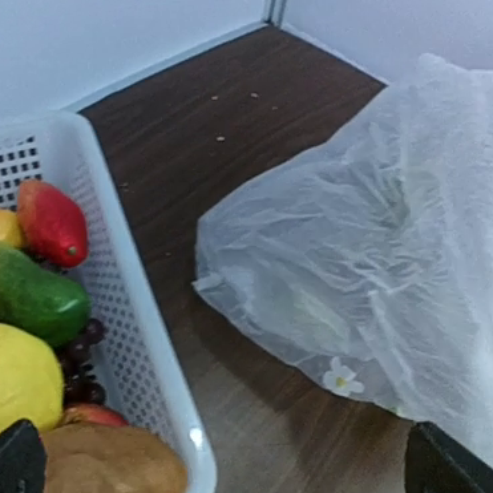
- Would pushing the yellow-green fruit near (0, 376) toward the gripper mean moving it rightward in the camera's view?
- Yes
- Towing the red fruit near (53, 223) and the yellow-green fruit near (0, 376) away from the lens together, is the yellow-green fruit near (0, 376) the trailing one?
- Yes
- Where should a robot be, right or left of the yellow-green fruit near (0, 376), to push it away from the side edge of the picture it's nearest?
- Left
